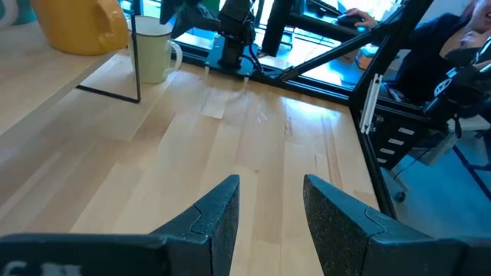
Suppose the picture is shown in a mirror. Does the orange mug @ x=84, y=27 then appear on the left?
no
Splitting the image down the middle, would the left piece hold more or less of the orange mug @ x=84, y=27 than the right piece?
more
Which side of centre would the mint-blue mug @ x=18, y=14 appear on in a copy of this photo wrongly mirrored left-to-right twice, right or left?
left
